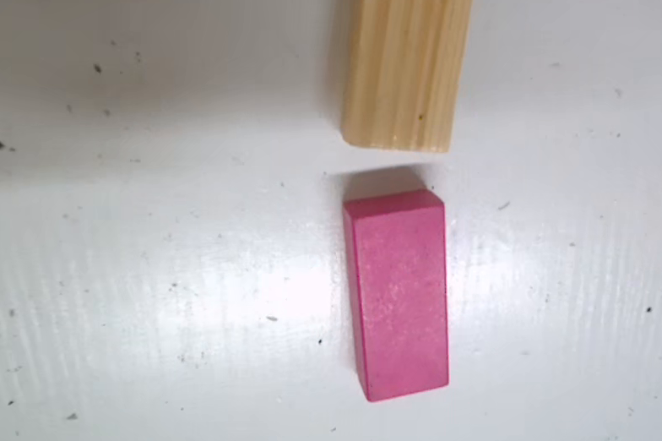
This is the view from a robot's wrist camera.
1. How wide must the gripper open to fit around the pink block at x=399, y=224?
approx. 2.9 cm
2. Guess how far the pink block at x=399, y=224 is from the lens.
approx. 16.3 cm
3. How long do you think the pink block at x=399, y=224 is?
approx. 6.1 cm
